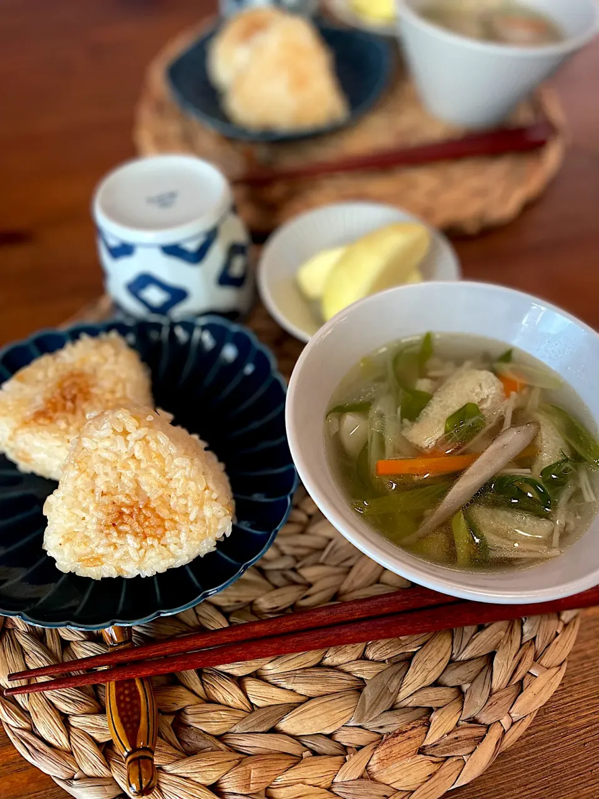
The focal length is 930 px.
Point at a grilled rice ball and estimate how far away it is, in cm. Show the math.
Position in the image: (136, 499)
Edge pixels: (44, 537), (219, 464)
Size in the image = √((219 - 44)² + (537 - 464)²) = 190 px
Real size ≈ 8.1 cm
Distance = focal length × real size / size in the image = 930 × 8.1 / 190 = 39.6 cm
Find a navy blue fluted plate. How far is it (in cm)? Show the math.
Position in the image: (349, 68)
Edge pixels: (175, 97), (390, 66)
Size in the image = √((390 - 175)² + (97 - 66)²) = 217 px
Real size ≈ 14.4 cm
Distance = focal length × real size / size in the image = 930 × 14.4 / 217 = 61.7 cm
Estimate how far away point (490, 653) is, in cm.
39.5
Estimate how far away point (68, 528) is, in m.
0.388
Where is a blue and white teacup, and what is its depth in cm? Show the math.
Position in the image: (173, 240)
Edge pixels: (123, 165), (231, 318)
Size in the image = √((231 - 123)² + (318 - 165)²) = 187 px
Real size ≈ 9.7 cm
Distance = focal length × real size / size in the image = 930 × 9.7 / 187 = 48.2 cm
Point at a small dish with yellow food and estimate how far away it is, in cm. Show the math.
Position in the image: (345, 261)
Edge pixels: (258, 285), (443, 236)
Size in the image = √((443 - 258)² + (285 - 236)²) = 191 px
Real size ≈ 10.3 cm
Distance = focal length × real size / size in the image = 930 × 10.3 / 191 = 50.2 cm
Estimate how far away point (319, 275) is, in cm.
49.7
